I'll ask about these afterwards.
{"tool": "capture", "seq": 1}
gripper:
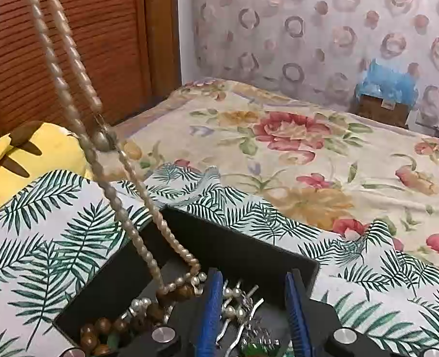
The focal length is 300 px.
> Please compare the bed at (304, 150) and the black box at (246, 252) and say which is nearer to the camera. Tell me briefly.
The black box.
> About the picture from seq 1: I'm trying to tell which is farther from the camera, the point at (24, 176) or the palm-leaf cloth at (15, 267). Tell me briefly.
That would be the point at (24, 176).
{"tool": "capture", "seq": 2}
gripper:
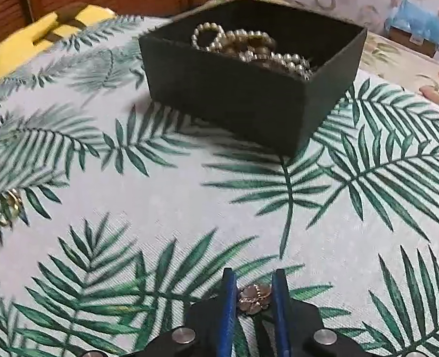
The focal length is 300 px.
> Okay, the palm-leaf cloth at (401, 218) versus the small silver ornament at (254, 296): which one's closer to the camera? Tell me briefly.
That's the small silver ornament.
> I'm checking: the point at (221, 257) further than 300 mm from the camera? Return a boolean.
false
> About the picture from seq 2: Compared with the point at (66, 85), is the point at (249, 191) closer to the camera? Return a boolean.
true
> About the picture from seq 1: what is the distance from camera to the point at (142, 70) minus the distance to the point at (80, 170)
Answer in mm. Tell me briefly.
By about 536 mm.
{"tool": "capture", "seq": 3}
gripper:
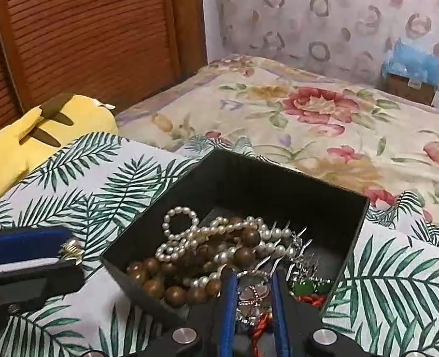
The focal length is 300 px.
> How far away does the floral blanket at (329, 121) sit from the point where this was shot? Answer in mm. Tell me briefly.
Depth: 925 mm.
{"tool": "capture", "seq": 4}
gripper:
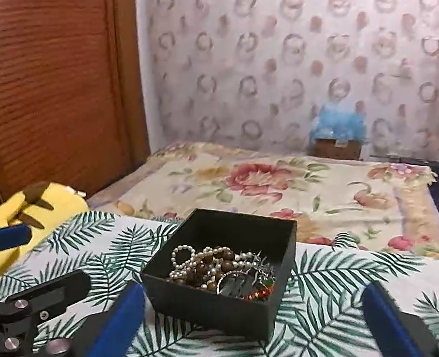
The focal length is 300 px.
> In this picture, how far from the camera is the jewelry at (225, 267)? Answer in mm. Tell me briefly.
Its depth is about 303 mm.
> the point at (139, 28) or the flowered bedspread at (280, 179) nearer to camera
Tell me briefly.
Closer: the flowered bedspread at (280, 179)
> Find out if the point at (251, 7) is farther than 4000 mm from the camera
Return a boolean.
false
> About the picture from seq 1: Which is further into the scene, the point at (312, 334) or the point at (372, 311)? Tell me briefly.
The point at (372, 311) is farther.
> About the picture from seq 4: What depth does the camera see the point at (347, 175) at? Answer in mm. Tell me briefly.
That's 1186 mm.
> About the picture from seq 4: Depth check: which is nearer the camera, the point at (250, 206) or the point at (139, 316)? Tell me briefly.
The point at (139, 316) is closer.
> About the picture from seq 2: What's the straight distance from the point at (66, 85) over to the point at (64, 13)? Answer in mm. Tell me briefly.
approx 500 mm
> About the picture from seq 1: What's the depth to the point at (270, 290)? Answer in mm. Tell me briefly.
208 mm or so.
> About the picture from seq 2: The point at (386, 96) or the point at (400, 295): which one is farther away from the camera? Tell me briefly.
The point at (386, 96) lies farther out.
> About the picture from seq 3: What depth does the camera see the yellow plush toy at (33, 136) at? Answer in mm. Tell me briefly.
602 mm from the camera.
